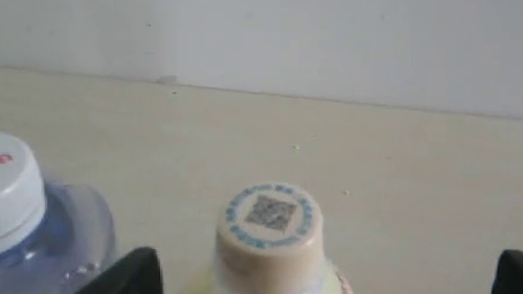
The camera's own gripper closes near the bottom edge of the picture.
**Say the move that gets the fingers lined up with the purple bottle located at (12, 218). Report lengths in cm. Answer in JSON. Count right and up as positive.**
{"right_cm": -8.0, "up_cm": 0.3}

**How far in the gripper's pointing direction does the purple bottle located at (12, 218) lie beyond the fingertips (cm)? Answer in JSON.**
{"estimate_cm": 2.7}

